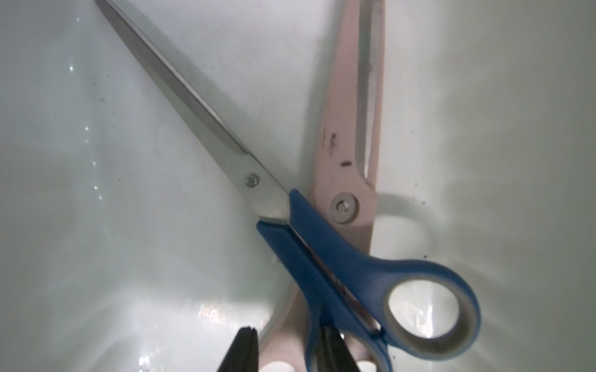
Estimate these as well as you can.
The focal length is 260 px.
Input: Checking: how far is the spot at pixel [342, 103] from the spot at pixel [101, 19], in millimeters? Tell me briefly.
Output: Somewhere around 90 mm.
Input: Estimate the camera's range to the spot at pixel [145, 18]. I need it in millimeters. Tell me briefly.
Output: About 92 mm.
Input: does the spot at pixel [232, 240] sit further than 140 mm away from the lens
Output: No
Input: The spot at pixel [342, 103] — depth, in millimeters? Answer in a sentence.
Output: That's 92 mm.
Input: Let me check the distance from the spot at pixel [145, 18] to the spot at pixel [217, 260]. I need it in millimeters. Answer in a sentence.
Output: The distance is about 89 mm.
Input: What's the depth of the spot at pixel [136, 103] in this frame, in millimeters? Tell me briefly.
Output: 96 mm, roughly.
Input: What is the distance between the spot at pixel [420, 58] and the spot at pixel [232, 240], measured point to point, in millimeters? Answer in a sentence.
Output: They're about 97 mm apart.
